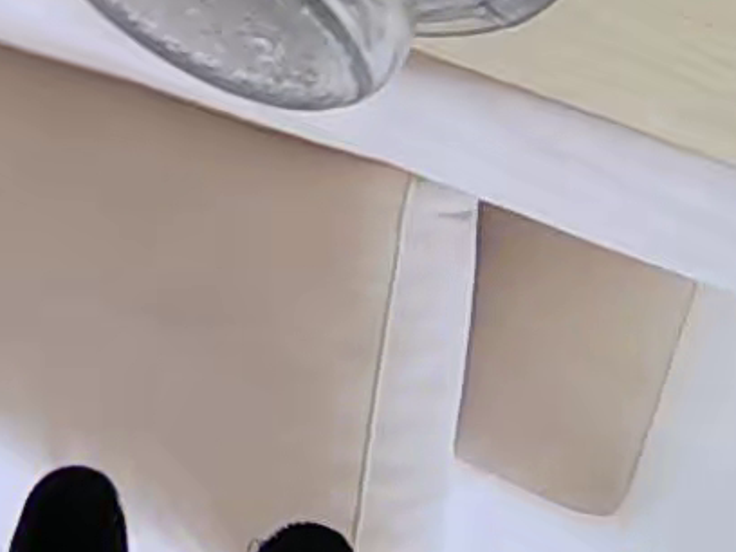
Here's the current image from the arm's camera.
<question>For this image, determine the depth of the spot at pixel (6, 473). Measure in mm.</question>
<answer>About 437 mm</answer>
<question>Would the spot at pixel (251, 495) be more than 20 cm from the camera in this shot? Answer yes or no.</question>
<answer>Yes</answer>
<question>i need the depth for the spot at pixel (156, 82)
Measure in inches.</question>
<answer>About 20.3 in</answer>
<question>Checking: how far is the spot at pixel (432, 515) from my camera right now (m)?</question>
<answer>About 0.432 m</answer>
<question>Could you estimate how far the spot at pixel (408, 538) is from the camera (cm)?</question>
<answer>About 42.8 cm</answer>
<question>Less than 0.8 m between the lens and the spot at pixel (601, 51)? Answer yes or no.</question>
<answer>Yes</answer>
